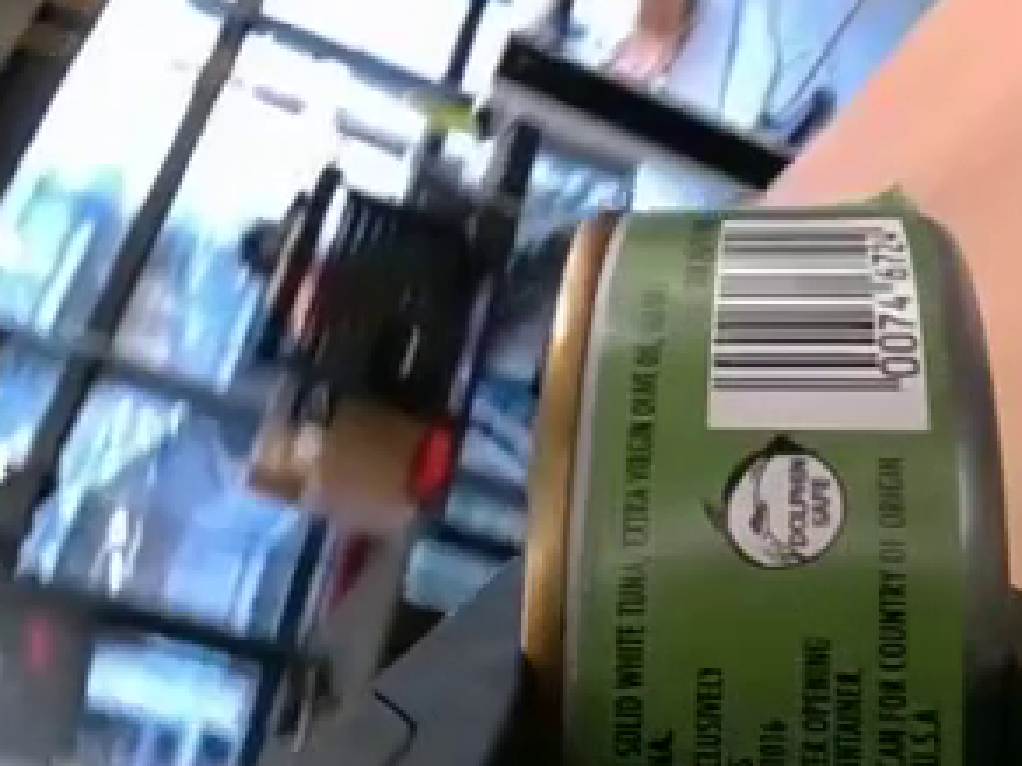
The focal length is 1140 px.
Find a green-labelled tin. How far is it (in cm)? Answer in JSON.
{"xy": [768, 613], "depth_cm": 8.0}
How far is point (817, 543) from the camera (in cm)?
8.1
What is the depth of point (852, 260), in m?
0.096
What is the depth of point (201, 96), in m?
3.603
